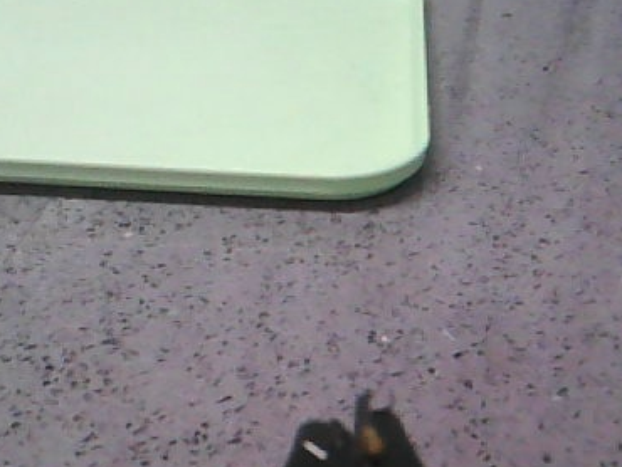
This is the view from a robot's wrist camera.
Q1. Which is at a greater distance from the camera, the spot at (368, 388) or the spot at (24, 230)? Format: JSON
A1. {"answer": "spot at (24, 230)"}

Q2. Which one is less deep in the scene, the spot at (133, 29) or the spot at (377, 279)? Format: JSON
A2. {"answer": "spot at (377, 279)"}

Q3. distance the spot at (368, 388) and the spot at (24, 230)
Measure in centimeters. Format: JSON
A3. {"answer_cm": 13.0}

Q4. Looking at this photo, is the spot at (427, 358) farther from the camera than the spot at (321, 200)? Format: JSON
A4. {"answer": false}

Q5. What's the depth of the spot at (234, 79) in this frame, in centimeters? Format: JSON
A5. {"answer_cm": 37.1}

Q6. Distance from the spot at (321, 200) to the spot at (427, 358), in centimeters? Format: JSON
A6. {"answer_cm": 8.7}

